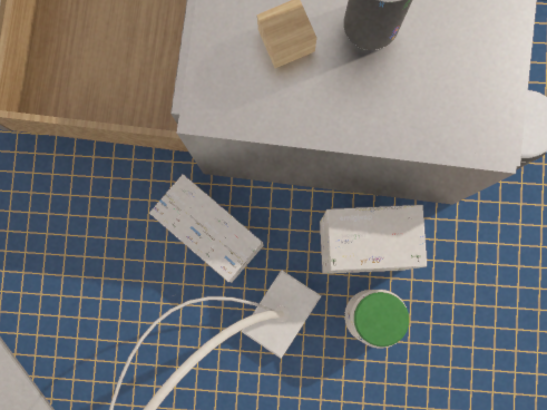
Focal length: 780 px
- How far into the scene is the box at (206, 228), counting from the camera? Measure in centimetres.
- Roughly 92.4cm
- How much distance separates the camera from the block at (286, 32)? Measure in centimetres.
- Roughly 71.0cm
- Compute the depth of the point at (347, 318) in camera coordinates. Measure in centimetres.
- Roughly 94.6cm
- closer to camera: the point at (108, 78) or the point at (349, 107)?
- The point at (349, 107)
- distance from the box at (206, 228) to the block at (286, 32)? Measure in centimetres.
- Roughly 29.7cm
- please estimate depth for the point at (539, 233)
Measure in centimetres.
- Roughly 99.4cm
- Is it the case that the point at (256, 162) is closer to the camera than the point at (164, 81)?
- Yes
